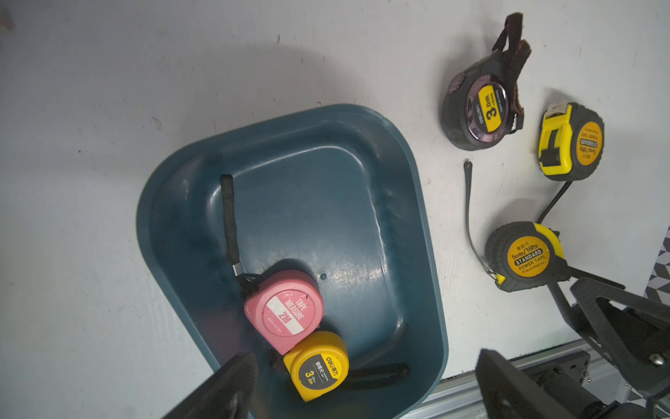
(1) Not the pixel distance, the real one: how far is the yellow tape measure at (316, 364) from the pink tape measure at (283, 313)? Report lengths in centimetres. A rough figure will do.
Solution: 6
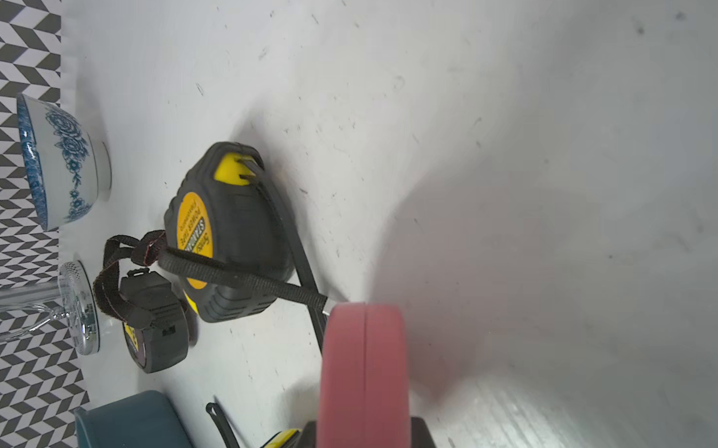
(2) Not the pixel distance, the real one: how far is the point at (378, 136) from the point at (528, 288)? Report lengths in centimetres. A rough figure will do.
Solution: 6
